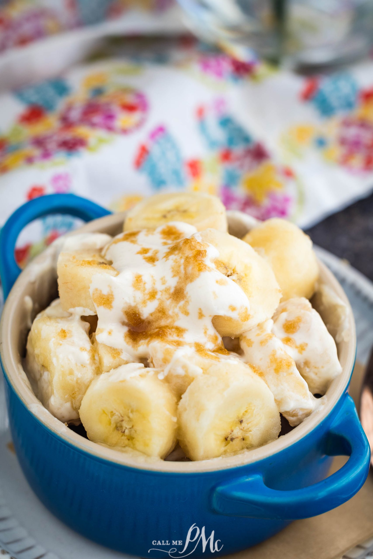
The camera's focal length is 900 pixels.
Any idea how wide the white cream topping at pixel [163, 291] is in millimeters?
41
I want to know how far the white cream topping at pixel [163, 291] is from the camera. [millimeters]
258
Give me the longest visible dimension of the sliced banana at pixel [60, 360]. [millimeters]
34
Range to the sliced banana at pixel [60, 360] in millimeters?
252
